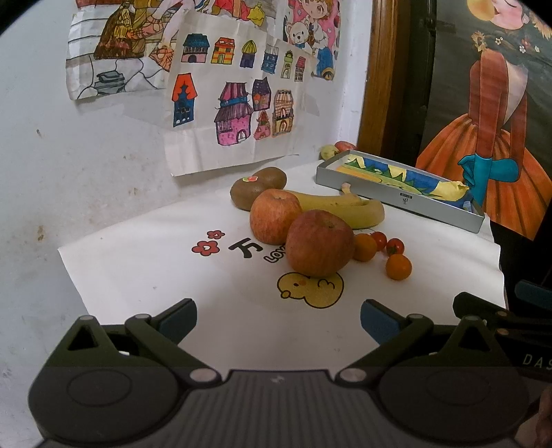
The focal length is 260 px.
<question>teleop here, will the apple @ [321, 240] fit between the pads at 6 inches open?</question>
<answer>Yes</answer>
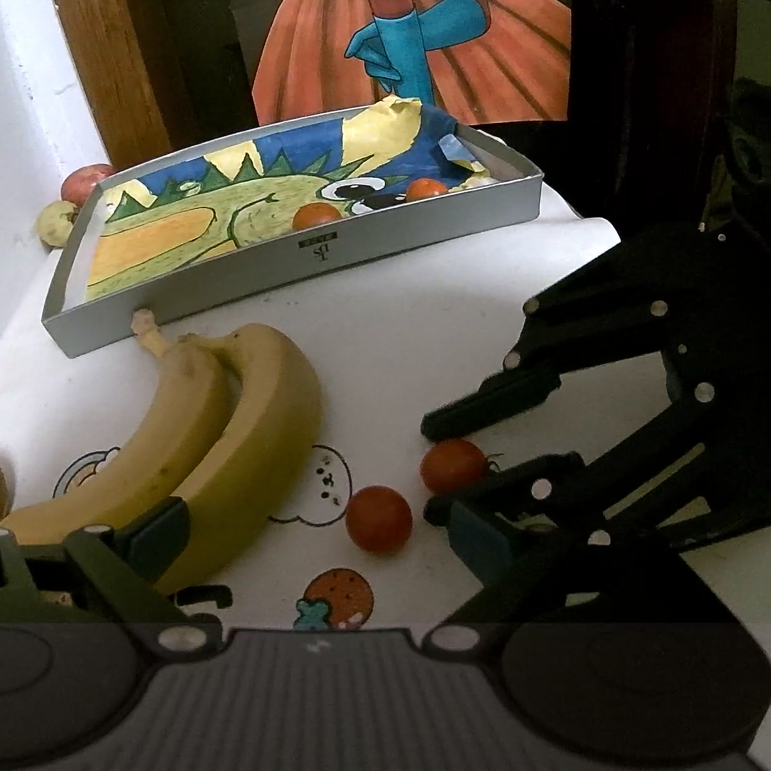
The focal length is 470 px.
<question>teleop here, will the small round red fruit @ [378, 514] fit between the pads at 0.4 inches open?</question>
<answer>No</answer>
